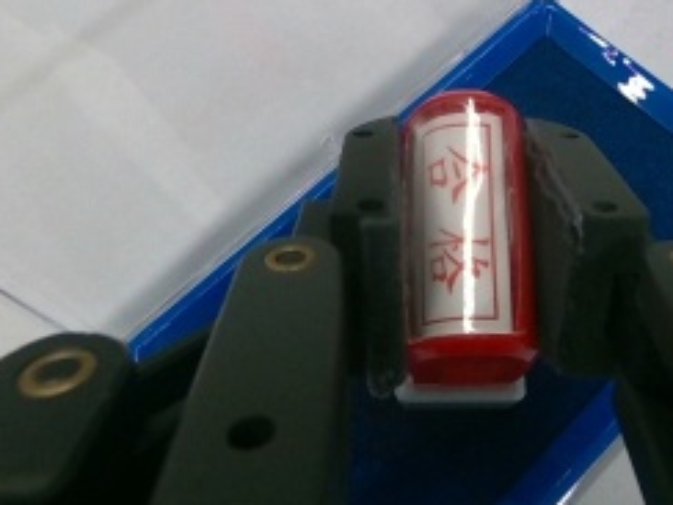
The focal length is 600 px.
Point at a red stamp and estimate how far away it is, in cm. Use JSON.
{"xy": [464, 235], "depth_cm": 9.9}
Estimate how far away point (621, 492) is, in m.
0.126
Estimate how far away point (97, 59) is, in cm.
17.4
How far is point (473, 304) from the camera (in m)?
0.096
